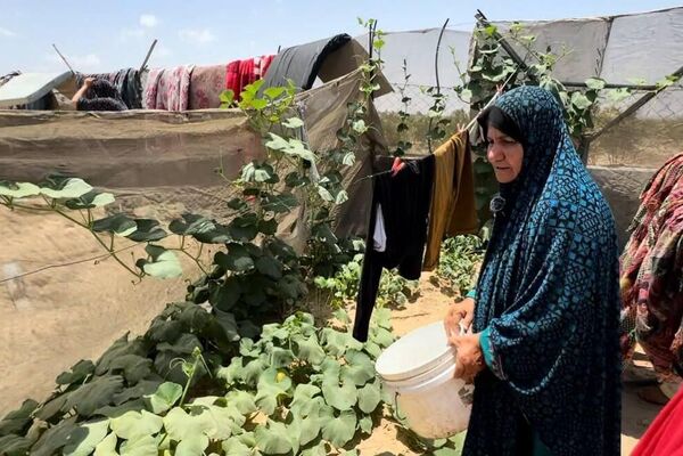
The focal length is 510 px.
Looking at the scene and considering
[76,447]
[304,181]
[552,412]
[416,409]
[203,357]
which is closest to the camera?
[552,412]

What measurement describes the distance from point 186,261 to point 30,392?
1021mm

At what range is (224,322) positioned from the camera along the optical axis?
286 cm

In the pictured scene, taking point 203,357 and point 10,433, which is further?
point 203,357

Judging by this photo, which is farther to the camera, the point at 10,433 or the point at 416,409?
the point at 10,433

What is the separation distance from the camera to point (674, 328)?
202 centimetres

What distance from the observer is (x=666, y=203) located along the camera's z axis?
7.02 ft

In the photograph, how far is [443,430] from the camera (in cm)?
164

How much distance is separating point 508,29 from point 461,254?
84.4 inches

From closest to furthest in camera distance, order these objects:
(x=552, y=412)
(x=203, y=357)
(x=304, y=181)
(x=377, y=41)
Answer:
(x=552, y=412) < (x=203, y=357) < (x=304, y=181) < (x=377, y=41)

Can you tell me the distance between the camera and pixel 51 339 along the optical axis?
2.33 meters

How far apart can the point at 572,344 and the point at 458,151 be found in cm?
153

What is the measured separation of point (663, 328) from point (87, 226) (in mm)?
2436

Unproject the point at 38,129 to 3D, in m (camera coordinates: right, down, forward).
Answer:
(-1.27, -0.41, 2.14)

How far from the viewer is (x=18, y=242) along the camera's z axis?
2.07m

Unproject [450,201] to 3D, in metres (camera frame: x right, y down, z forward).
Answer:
(0.56, -0.14, 2.66)

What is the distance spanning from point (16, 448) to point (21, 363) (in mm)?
348

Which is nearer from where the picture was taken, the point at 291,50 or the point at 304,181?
the point at 304,181

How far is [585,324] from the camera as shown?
1306mm

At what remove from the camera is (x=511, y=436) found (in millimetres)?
1453

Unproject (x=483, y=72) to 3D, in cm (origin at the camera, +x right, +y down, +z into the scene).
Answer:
(131, -143, 472)

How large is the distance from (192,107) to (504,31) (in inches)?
126

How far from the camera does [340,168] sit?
439 cm
